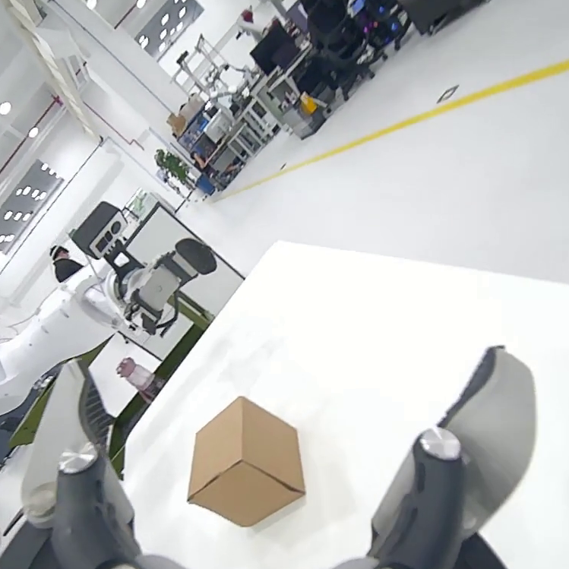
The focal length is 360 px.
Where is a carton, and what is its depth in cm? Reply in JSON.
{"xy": [246, 463], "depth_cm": 31.9}
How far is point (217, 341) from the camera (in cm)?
75.4
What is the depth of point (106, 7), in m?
5.048
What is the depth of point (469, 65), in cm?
218.2
